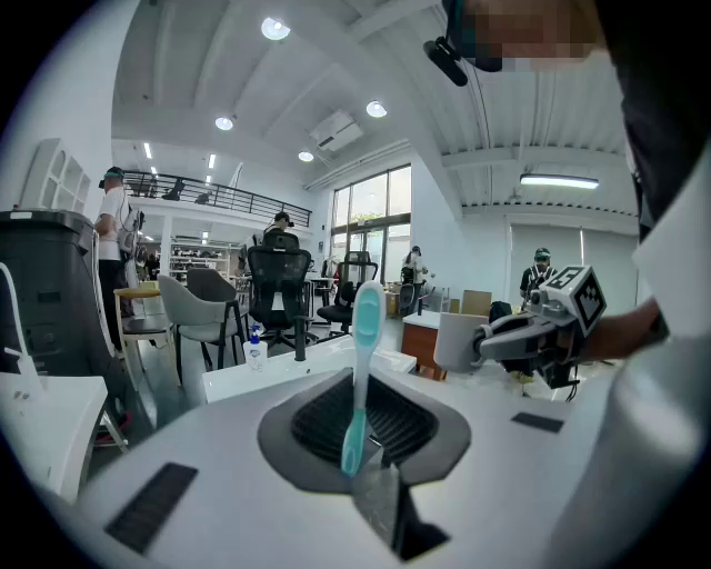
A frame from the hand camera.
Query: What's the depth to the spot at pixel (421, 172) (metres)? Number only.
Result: 3.672
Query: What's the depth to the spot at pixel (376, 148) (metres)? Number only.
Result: 4.054
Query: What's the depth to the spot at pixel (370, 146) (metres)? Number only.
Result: 4.183
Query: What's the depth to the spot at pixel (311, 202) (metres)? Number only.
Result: 6.077
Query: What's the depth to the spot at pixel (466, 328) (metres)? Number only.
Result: 0.217
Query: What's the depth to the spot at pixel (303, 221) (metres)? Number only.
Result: 5.958
